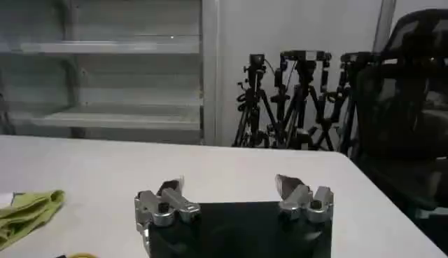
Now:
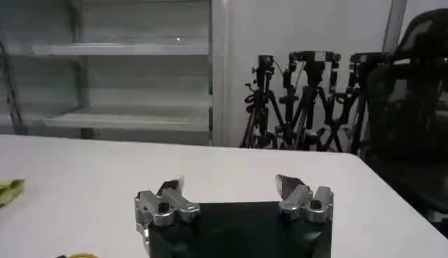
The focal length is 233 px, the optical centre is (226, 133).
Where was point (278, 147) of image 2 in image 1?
[270, 146]
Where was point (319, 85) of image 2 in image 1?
[310, 84]
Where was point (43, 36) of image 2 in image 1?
[31, 33]
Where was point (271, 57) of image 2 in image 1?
[262, 56]
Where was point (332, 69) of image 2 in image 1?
[323, 68]
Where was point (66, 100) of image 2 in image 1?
[56, 99]
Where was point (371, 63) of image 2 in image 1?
[361, 62]
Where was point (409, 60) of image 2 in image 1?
[396, 60]
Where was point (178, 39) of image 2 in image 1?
[171, 37]
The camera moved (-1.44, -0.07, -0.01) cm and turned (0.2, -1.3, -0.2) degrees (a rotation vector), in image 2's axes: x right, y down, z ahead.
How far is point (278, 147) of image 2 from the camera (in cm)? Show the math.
Match in image 1: (270, 146)
Lens distortion: small
With the camera's turn undone = (270, 146) rotated by (-0.2, 1.3, 0.2) degrees = (275, 147)
Shift in x = 275 - 278 = -3 px, too small to triangulate
Depth by eye ≈ 127.3 cm
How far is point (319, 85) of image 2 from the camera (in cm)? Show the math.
Match in image 1: (310, 84)
Lens distortion: small
With the camera's turn undone = (310, 84) rotated by (-0.2, 1.3, 0.2) degrees = (316, 85)
Shift in x = 316 - 319 = -3 px, too small to triangulate
Depth by eye ≈ 122.5 cm
